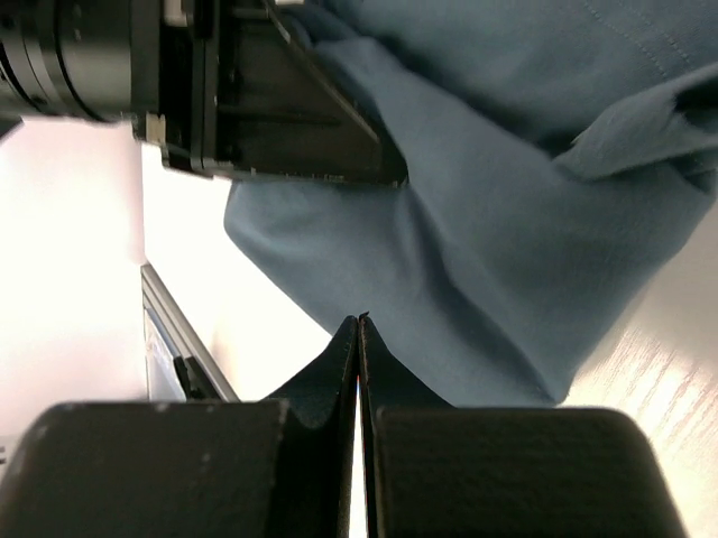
(1) Of pixel 692,58 and pixel 61,95, which one is farther from the camera?
Solution: pixel 61,95
(2) If you measured from the camera, would pixel 482,214 or pixel 666,242 be closer?
Solution: pixel 666,242
(3) In three-dimensional space, how far apart are the blue-grey cloth at 505,224 and pixel 432,165, in millimeters? Number only.
Solution: 42
(4) Please tell me the depth of the blue-grey cloth at 505,224 as seen from the camera. Give it in millimeters. Number only.
Solution: 173
(5) Please tell me the depth of pixel 432,165 as seen from the camera. Give it in millimeters. Number only.
Solution: 190
(6) Distance, pixel 482,214 to pixel 666,242, in millimeters? Number only.
Solution: 65
(7) What is the direct line distance between pixel 196,70 and pixel 692,58, in millimeters? Number only.
Solution: 173
(8) Kindly provide the distance between pixel 68,94 and pixel 61,95. Give it in millimeters. Number only.
Solution: 3
